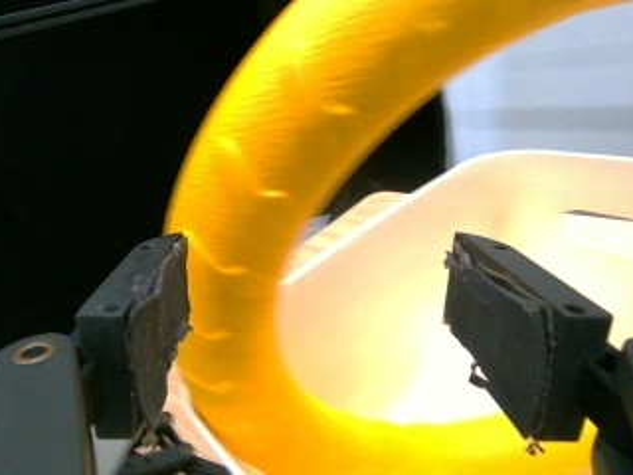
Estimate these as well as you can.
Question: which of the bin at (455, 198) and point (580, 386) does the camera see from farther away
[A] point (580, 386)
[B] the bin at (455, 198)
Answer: [B]

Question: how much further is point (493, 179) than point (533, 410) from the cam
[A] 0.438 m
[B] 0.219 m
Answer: [B]

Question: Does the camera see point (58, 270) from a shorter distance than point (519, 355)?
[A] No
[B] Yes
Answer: [A]

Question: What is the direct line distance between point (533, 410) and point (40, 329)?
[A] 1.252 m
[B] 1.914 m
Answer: [A]

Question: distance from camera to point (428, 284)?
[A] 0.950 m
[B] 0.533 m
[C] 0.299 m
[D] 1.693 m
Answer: [C]

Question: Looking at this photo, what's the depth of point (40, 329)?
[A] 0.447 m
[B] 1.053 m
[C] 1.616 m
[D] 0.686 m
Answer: [B]

